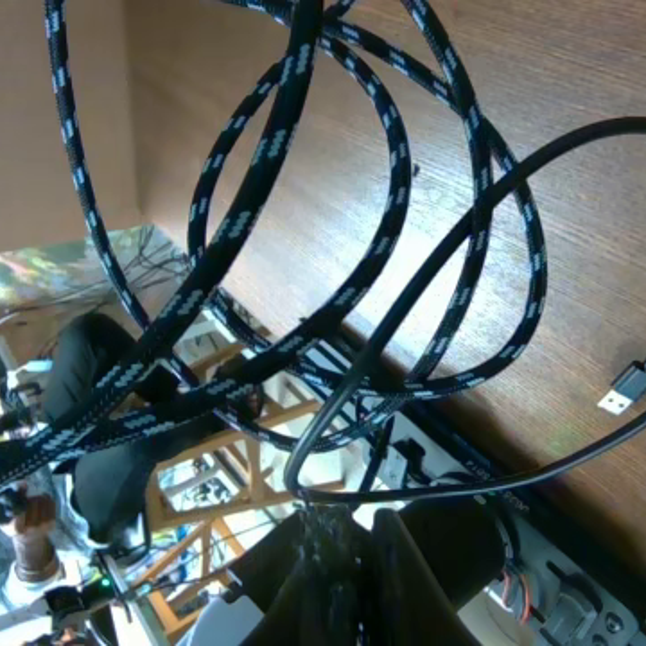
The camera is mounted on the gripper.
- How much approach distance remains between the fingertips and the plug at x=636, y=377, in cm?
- Still 16.8 centimeters.
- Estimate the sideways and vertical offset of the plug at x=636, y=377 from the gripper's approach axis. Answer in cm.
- To center the plug at x=636, y=377 on the tool axis, the gripper moves 12.6 centimeters to the right and 6.7 centimeters down.
